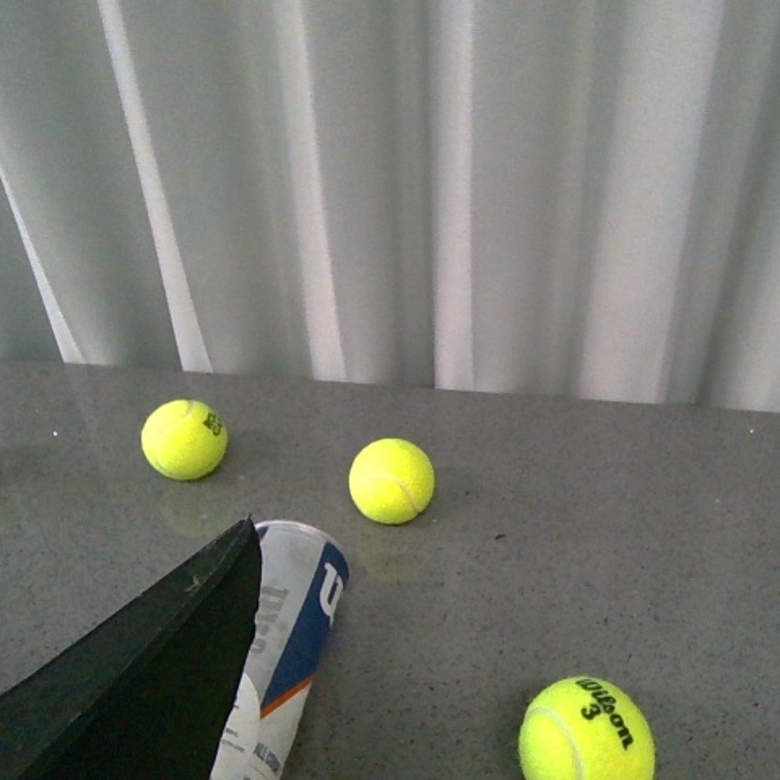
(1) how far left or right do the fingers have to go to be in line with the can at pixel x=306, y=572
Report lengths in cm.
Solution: My estimate is 10.6 centimeters to the left.
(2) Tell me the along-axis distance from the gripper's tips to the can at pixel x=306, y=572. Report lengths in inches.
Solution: 8.3 inches or so.
